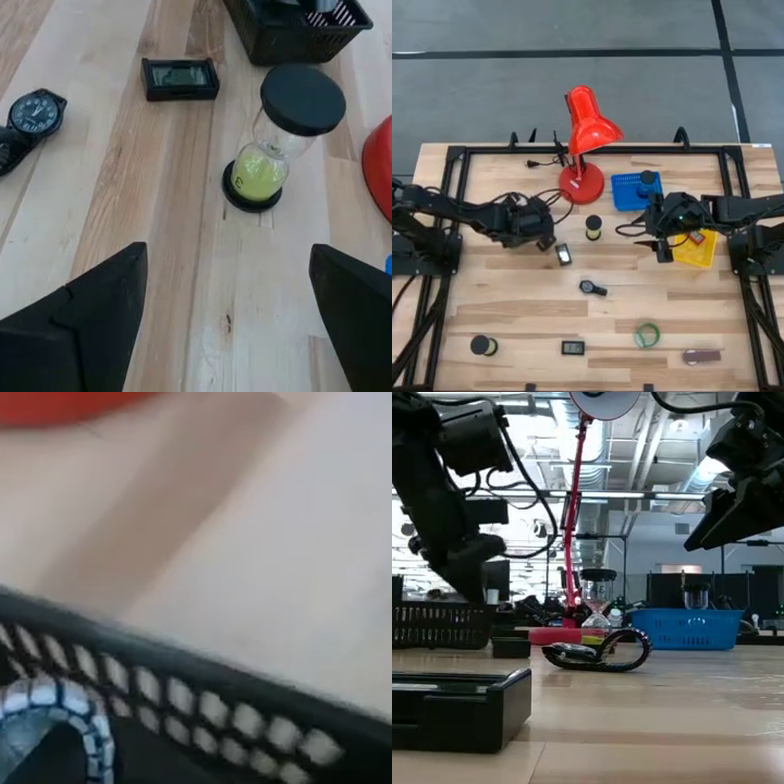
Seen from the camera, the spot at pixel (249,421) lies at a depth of 193 mm.
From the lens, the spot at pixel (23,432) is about 194 mm away.
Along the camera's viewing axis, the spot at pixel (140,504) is 185 mm out.
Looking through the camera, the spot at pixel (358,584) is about 176 mm away.
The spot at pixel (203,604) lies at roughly 175 mm from the camera.
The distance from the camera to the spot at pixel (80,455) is 191 mm.
